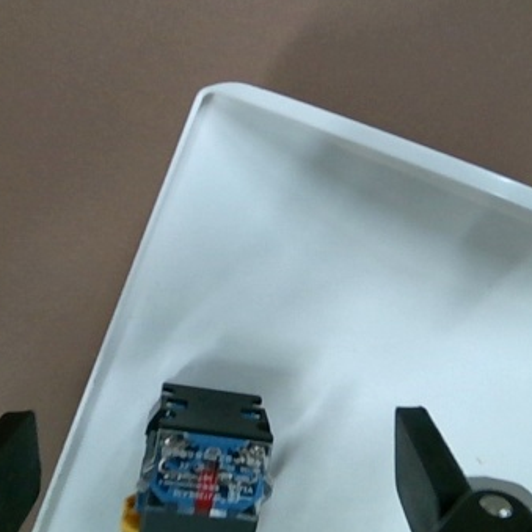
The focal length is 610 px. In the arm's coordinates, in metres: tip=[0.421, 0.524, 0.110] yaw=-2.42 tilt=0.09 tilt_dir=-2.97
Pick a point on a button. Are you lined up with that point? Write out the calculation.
Button: pixel (204, 470)
Where the gripper would land: (214, 375)
Gap right in the image ~ -0.003 m
Gap up in the image ~ -0.016 m
Image right, in the arm's axes = (cos(yaw), sin(yaw)) = (cos(-2.42), sin(-2.42)) = (-0.751, -0.661)
Image up, in the arm's axes = (-sin(yaw), cos(yaw)) = (0.661, -0.751)
Move = gap right * image right + gap up * image up = -0.003 * (-0.751, -0.661) + (-0.016) * (0.661, -0.751) = (-0.008, 0.014) m
Goal = tip + move = (0.421, 0.524) + (-0.008, 0.014) = (0.413, 0.538) m
Distance to move = sqrt((-0.008)**2 + 0.014**2) = 0.016 m
Lined up (within 0.02 m)? 0.016 < 0.02, so yes
